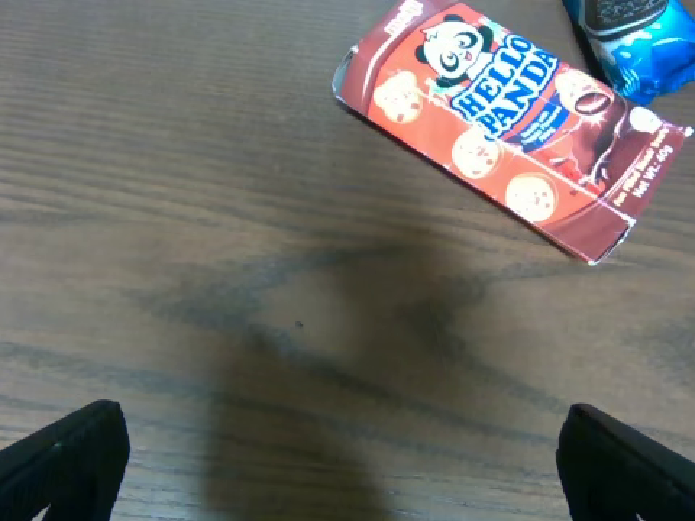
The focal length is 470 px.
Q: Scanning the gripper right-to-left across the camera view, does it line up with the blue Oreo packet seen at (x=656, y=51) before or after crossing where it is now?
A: Before.
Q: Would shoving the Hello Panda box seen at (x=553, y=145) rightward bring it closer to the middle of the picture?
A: No.
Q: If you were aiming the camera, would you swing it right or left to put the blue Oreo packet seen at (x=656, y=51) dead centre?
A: Right.
